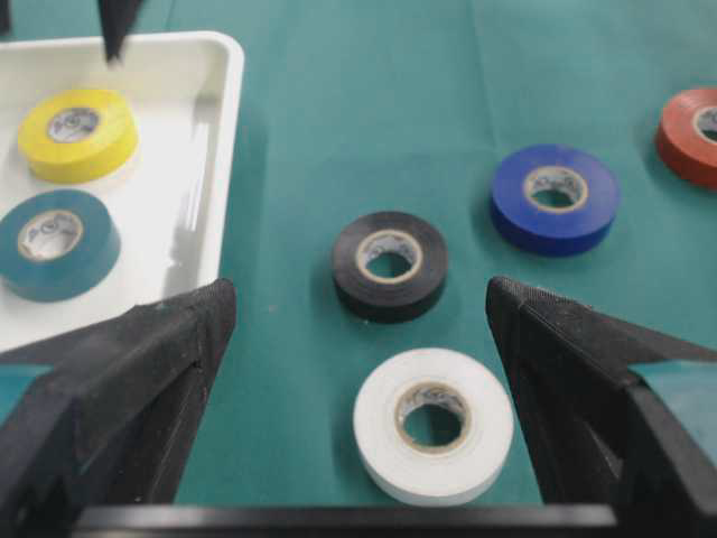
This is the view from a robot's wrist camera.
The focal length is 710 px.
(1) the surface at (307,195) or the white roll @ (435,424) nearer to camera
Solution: Looks like the white roll @ (435,424).
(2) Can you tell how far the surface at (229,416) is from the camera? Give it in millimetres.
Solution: Depth: 374 mm.
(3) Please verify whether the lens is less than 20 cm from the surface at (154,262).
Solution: no
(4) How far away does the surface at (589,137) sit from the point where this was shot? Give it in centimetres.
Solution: Depth: 48.0 cm.
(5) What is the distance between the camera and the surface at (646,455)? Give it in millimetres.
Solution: Around 93 mm.
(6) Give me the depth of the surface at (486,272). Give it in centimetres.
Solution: It's roughly 41.9 cm from the lens.
